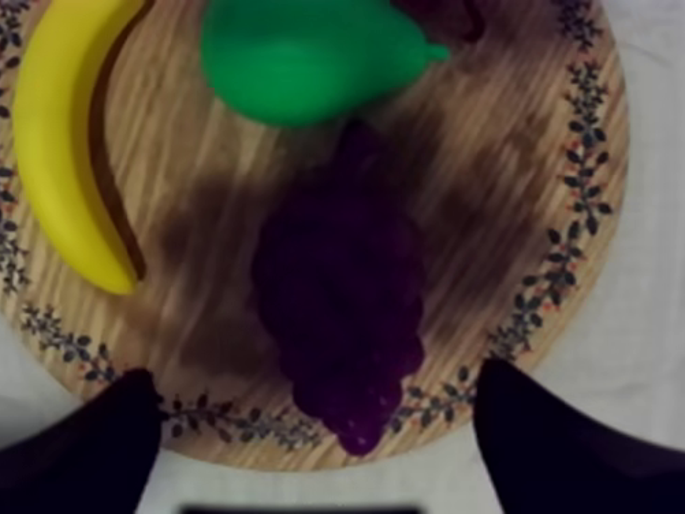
Prompt: How much distance separates the camera from the grapes at (341,294)?
[A] 11.8 centimeters
[B] 27.5 centimeters
[C] 7.7 centimeters
[D] 18.0 centimeters
Response: D

Prompt: What's farther from the viewpoint: the surface at (33,175) or the surface at (525,122)?
[A] the surface at (525,122)
[B] the surface at (33,175)
Response: A

Prompt: Guess how far the board at (507,164) is from the lens.
[A] 21.6 centimeters
[B] 12.0 centimeters
[C] 6.7 centimeters
[D] 38.6 centimeters
Response: A

Prompt: How far is it from the grapes at (341,294) over to the surface at (481,192)?
[A] 8.1 centimeters
[B] 13.1 centimeters
Response: A

Prompt: Can you tell how far the surface at (427,399) is from the camera?
[A] 14.5 centimeters
[B] 57.4 centimeters
[C] 23.0 centimeters
[D] 36.3 centimeters
Response: C

